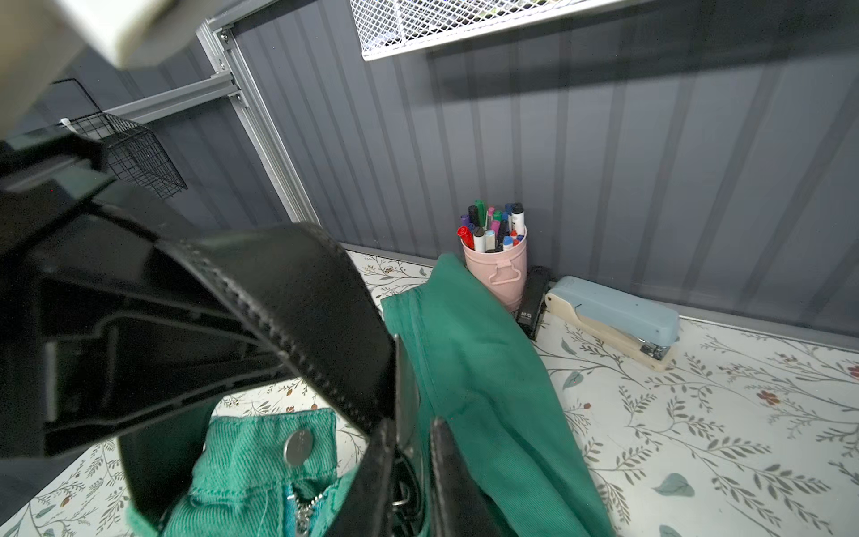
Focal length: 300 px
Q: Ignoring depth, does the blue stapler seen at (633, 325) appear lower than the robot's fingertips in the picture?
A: no
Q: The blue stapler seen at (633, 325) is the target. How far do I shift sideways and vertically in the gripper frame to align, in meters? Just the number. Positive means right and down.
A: 0.250, 0.128
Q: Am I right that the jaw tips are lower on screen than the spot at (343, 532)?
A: no
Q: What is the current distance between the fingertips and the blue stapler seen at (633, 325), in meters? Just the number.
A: 0.358
